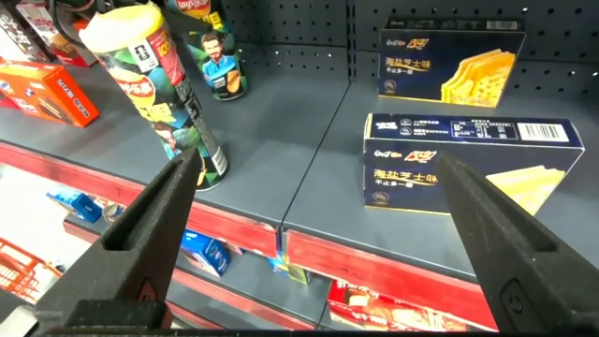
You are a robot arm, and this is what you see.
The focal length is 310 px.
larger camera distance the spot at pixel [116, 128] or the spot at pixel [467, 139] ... spot at pixel [116, 128]
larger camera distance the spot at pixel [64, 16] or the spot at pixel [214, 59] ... spot at pixel [64, 16]
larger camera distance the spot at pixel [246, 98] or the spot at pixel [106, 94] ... spot at pixel [106, 94]
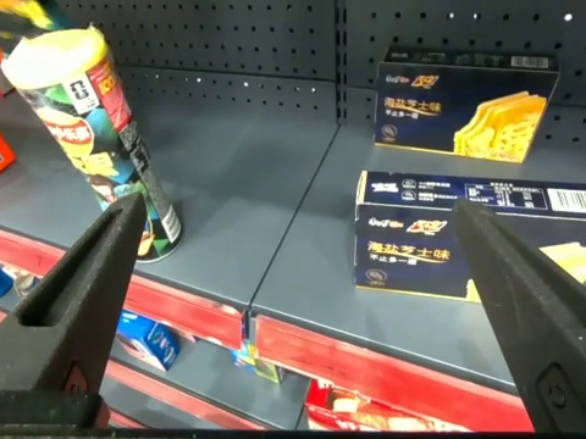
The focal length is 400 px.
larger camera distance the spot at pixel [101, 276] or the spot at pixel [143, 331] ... spot at pixel [143, 331]
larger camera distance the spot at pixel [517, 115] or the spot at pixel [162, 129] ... spot at pixel [162, 129]
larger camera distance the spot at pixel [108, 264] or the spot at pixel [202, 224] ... spot at pixel [202, 224]
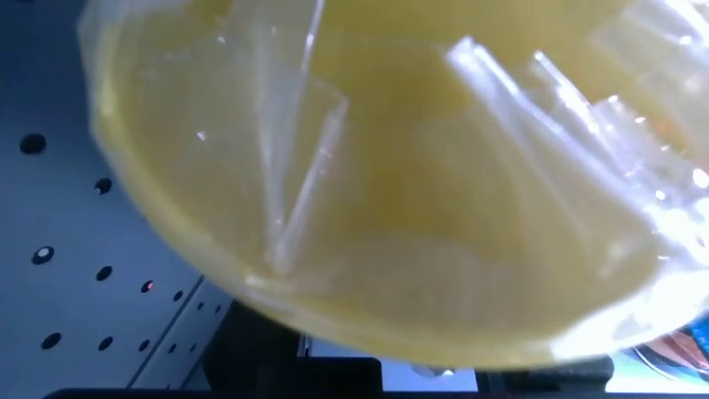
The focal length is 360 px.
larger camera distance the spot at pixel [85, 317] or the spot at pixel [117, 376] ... spot at pixel [117, 376]
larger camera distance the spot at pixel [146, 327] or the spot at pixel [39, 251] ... spot at pixel [146, 327]
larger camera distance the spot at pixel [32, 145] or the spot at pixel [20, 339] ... spot at pixel [20, 339]
